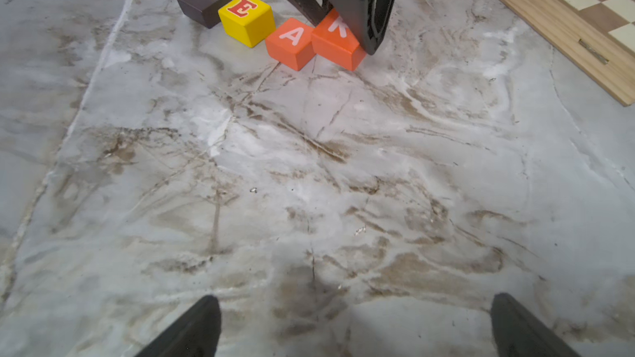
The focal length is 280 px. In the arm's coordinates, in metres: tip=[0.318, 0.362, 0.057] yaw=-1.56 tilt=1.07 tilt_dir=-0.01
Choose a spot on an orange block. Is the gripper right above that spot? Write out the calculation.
Orange block: pixel (336, 45)
Spot straight below the gripper: (355, 322)
Offset right in the image ≈ -0.014 m
Offset up in the image ≈ 0.128 m
Image right, in the arm's axes = (cos(yaw), sin(yaw)) = (cos(-1.56), sin(-1.56)) = (0.011, -1.000)
Image up, in the arm's axes = (-sin(yaw), cos(yaw)) = (1.000, 0.011)
Move = offset right × image right + offset up × image up = -0.014 × (0.011, -1.000) + 0.128 × (1.000, 0.011) = (0.128, 0.015) m
New position = tip + move = (0.318, 0.362) + (0.128, 0.015) = (0.446, 0.377) m
Length of the move = √(0.128² + 0.015²) = 0.129 m
Lined up (within 0.02 m)? 0.129 ≥ 0.02, so no
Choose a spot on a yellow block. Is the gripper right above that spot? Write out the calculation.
Yellow block: pixel (245, 15)
Spot straight below the gripper: (355, 322)
Offset right in the image ≈ -0.084 m
Offset up in the image ≈ 0.183 m
Image right, in the arm's axes = (cos(yaw), sin(yaw)) = (cos(-1.56), sin(-1.56)) = (0.011, -1.000)
Image up, in the arm's axes = (-sin(yaw), cos(yaw)) = (1.000, 0.011)
Move = offset right × image right + offset up × image up = -0.084 × (0.011, -1.000) + 0.183 × (1.000, 0.011) = (0.182, 0.086) m
New position = tip + move = (0.318, 0.362) + (0.182, 0.086) = (0.500, 0.448) m
Length of the move = √(0.182² + 0.086²) = 0.201 m
Lined up (within 0.02 m)? 0.201 ≥ 0.02, so no
